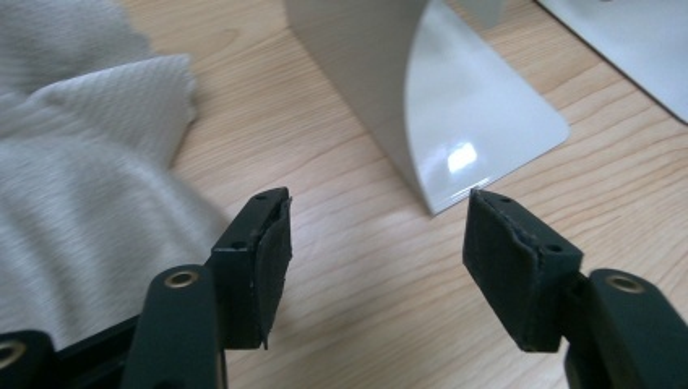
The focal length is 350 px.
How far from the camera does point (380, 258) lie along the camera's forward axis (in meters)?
0.14

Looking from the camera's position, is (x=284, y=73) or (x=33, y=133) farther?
(x=284, y=73)

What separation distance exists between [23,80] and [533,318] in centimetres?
16.7

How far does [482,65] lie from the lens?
18.4cm

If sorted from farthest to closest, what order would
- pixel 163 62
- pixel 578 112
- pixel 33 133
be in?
pixel 578 112, pixel 163 62, pixel 33 133

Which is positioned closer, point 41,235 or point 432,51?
point 41,235

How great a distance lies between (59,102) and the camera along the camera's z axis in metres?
0.12

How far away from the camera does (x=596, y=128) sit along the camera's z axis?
16.7 cm

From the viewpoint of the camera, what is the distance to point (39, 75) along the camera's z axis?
129 mm

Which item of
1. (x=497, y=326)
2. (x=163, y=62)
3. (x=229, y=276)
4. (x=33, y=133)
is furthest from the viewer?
(x=163, y=62)

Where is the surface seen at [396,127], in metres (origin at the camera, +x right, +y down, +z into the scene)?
(0.021, -0.027, 0.139)

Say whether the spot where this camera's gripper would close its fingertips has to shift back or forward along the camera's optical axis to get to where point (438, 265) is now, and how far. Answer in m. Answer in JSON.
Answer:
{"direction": "forward", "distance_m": 0.025}

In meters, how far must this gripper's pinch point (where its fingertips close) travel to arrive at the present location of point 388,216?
0.04

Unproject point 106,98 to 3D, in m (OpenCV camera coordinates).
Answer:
(-0.090, -0.037, 0.132)

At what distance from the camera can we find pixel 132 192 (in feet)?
0.34

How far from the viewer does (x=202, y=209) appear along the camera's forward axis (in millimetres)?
112

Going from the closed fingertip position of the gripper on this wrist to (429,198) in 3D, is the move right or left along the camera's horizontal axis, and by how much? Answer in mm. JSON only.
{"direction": "right", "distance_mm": 27}

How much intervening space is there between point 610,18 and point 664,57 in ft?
0.12

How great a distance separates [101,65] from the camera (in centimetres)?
14.5

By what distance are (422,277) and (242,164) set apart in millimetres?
92

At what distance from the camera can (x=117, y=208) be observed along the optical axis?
9.9 centimetres

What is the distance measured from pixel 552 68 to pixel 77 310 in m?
0.22

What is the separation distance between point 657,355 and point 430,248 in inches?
3.69

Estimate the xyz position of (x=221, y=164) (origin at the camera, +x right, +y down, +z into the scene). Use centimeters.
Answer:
(-5.5, -1.4, 15.9)

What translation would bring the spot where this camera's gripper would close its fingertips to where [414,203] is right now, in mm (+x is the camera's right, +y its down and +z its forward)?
(20, -4, 37)

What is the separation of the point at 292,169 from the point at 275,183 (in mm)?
10

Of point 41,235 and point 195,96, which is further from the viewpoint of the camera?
point 195,96
